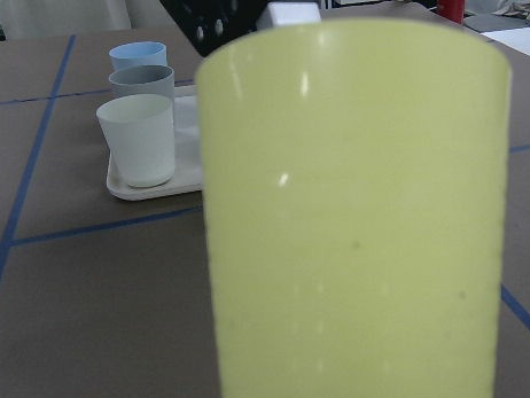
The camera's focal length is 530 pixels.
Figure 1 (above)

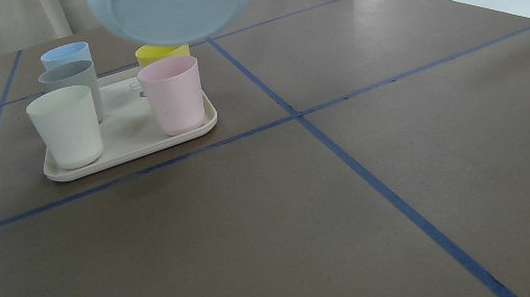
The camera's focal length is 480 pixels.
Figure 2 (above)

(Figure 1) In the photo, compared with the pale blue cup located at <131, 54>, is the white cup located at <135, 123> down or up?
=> Down
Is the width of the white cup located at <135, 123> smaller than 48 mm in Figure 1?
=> No
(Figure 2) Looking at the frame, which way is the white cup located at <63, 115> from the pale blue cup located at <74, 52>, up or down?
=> Down
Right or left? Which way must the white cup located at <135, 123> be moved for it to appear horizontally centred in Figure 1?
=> Right
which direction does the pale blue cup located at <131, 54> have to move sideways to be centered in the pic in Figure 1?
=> Right
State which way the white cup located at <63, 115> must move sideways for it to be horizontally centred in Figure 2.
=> Right
